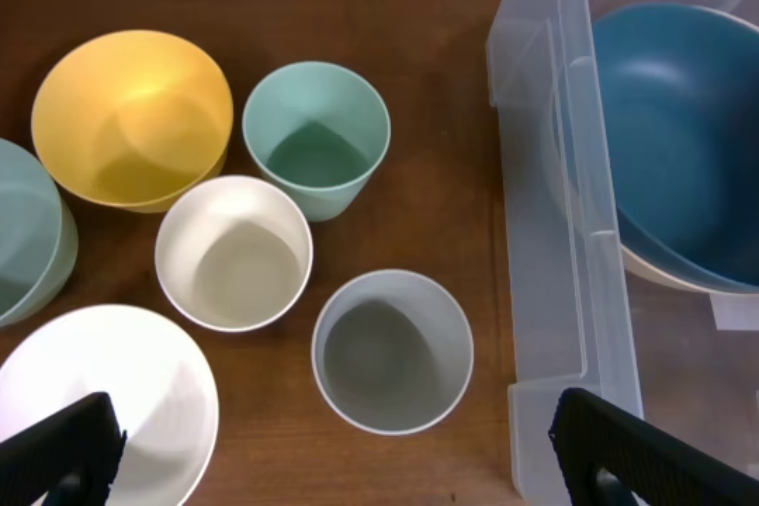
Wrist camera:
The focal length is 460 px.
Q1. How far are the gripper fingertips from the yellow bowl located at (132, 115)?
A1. about 0.302 m

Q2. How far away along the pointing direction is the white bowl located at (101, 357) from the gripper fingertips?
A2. about 0.145 m

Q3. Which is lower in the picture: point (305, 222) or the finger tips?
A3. the finger tips

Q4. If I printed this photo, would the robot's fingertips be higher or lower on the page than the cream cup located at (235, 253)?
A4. lower

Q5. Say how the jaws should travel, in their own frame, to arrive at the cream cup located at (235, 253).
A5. left: 0.069 m; down: 0.059 m; forward: 0.199 m

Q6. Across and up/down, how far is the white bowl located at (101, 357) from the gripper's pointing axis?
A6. left: 0.143 m; down: 0.103 m

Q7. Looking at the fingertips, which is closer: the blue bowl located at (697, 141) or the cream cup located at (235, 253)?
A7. the cream cup

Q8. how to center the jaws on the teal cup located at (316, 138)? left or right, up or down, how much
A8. left: 0.017 m; up: 0.006 m

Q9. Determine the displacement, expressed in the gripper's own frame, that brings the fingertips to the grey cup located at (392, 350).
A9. right: 0.033 m; down: 0.111 m; forward: 0.164 m

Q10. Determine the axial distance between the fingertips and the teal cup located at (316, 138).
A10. about 0.243 m

